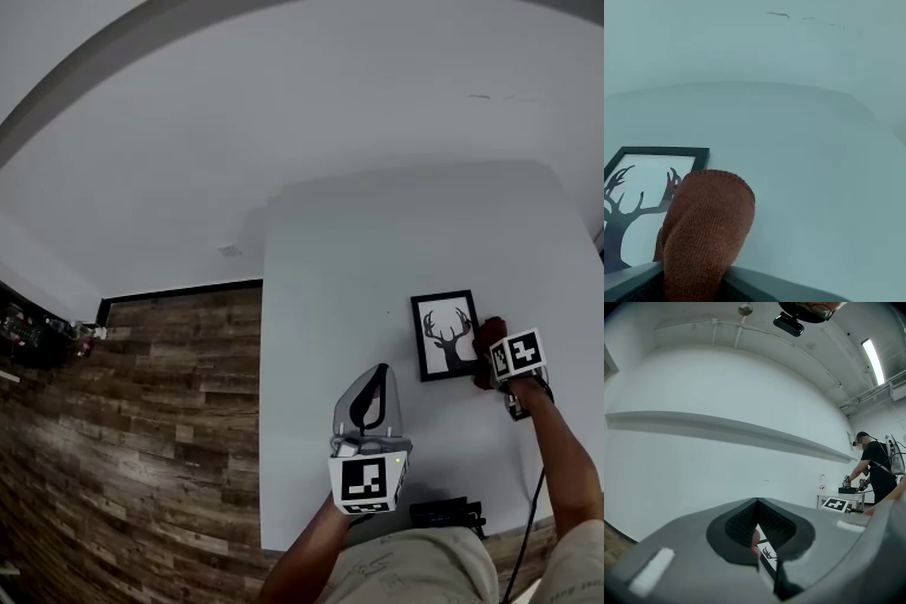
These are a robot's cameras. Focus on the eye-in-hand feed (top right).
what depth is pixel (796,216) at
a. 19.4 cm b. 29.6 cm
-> a
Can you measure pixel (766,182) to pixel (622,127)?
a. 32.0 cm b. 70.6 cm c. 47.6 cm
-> a
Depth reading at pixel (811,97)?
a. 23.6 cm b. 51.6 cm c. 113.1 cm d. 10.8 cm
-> b
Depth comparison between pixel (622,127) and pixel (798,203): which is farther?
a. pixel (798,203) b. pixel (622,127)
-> b
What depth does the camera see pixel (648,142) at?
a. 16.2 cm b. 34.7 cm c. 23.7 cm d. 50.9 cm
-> c
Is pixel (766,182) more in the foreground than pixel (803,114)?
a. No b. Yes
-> b
